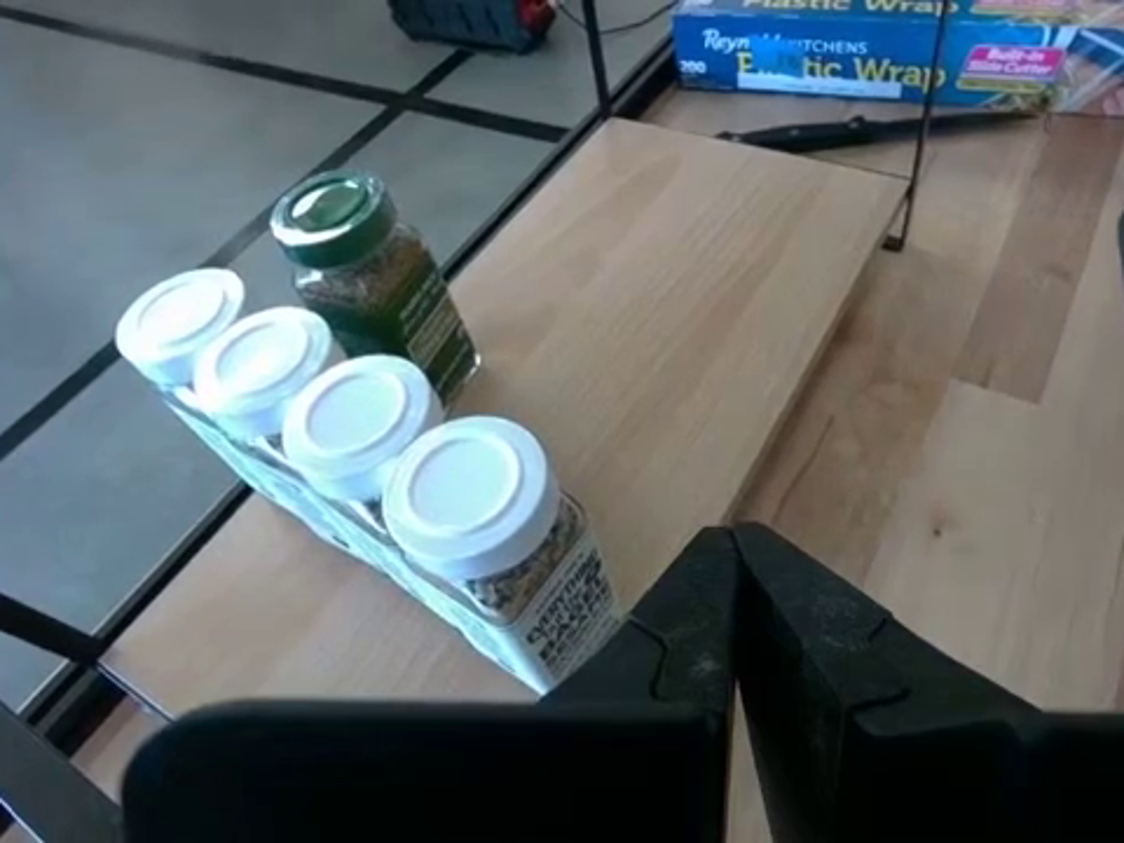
1. Before I pick it up, is the green lid wider than 10 cm?
1) No
2) Yes
1) No
2. Can you tell how far the shelf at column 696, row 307 is from the camera?
1) 37.6 cm
2) 17.4 cm
1) 37.6 cm
3. Calculate the distance from the shelf to the green lid at column 336, row 221.
1) 17.1 cm
2) 8.0 cm
1) 17.1 cm
